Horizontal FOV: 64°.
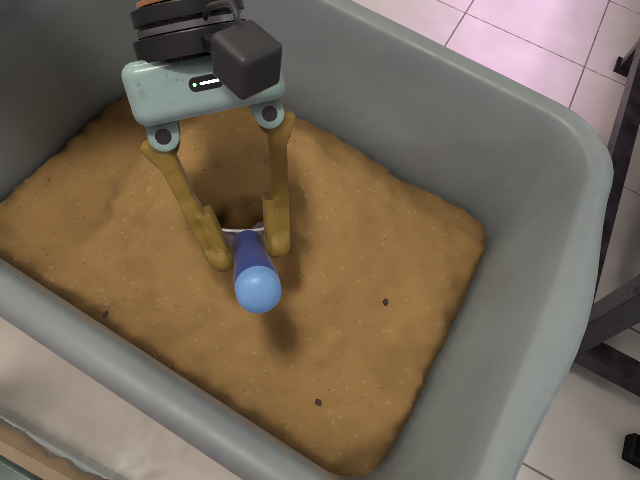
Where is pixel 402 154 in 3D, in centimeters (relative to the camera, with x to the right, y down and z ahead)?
(7.8, -8.1, 48.7)

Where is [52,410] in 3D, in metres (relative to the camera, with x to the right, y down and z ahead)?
(-0.202, 0.129, 0.388)

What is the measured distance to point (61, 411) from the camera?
0.389m

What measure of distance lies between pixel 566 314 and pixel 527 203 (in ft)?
0.475

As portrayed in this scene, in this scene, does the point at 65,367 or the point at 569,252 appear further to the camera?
the point at 65,367

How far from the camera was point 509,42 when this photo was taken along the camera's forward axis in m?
1.581

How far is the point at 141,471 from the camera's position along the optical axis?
37.6 cm

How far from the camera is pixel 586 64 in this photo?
62.22 inches

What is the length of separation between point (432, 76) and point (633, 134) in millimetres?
1084

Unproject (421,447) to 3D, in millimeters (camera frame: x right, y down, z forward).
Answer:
(66, 134, 334)

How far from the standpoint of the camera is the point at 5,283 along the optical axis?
0.897 ft

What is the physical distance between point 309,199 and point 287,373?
0.144 meters

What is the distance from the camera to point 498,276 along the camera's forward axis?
1.316ft

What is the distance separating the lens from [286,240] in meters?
0.340

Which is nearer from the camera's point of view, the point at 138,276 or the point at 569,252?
the point at 569,252

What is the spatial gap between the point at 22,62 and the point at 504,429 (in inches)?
16.92

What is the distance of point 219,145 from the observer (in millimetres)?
452

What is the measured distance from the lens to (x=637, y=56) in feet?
4.760

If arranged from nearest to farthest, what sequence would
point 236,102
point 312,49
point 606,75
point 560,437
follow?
point 236,102, point 312,49, point 560,437, point 606,75

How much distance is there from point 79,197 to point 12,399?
17.1 centimetres

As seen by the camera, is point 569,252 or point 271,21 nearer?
point 569,252

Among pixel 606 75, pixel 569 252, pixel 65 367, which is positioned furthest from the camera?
pixel 606 75

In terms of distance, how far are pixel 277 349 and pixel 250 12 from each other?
0.301 m
